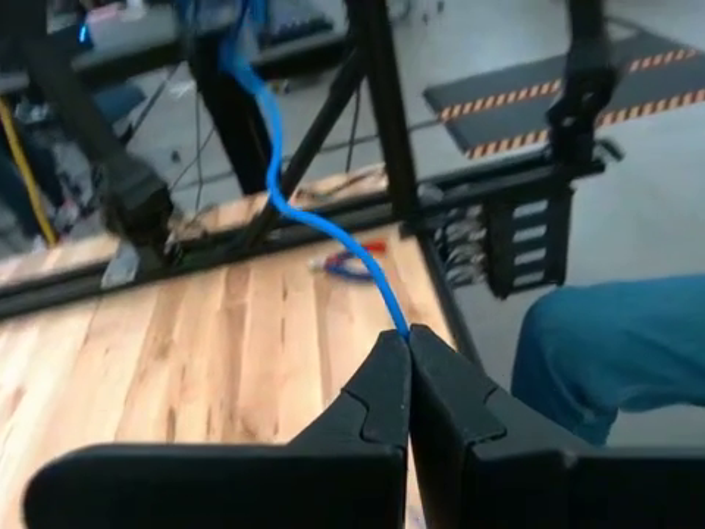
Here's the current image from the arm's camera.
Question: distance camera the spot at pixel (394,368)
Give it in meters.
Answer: 0.08 meters.

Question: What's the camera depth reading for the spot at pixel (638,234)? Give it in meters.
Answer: 1.56 meters or so.

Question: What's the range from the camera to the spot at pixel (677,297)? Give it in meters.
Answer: Around 0.55 meters.

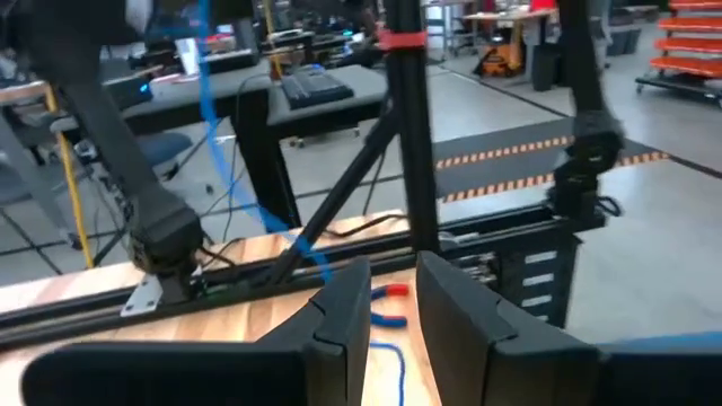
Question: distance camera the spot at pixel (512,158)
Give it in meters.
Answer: 2.42 meters.

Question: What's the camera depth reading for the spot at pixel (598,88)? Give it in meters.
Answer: 0.47 meters or so.

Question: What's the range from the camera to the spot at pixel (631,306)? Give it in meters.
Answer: Around 1.29 meters.

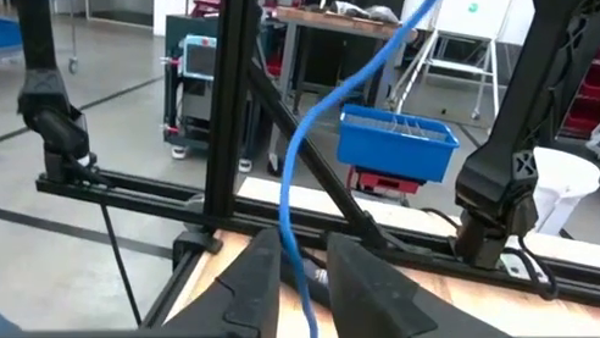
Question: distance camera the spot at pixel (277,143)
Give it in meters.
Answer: 2.64 meters.

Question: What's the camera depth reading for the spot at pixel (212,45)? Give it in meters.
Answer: 2.18 meters or so.

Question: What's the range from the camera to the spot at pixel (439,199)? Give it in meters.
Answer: Around 2.48 meters.

